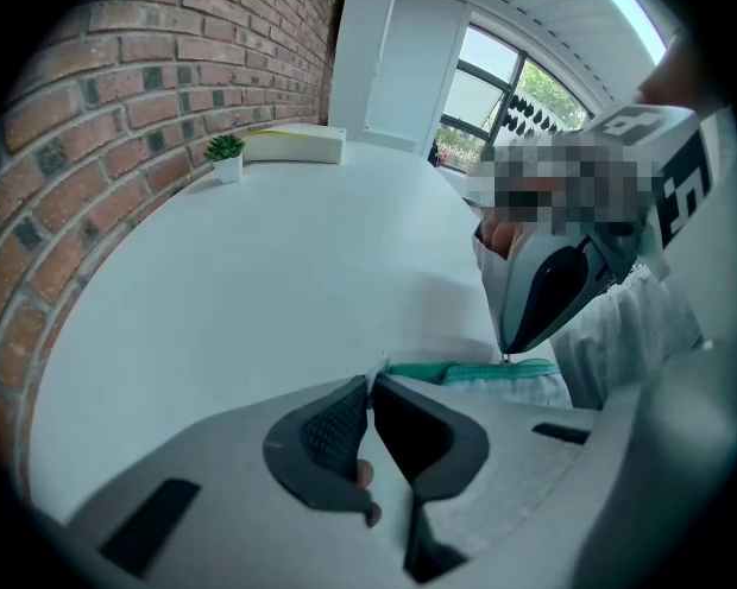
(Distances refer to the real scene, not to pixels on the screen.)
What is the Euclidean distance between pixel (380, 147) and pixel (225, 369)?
~84 centimeters.

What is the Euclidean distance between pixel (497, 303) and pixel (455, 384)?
~6 centimeters.

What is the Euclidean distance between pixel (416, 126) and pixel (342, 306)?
~268 centimeters.

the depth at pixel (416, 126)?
~169 centimeters.

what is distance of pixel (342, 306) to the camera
~14 centimeters.

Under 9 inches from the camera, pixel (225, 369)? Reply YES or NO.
YES.

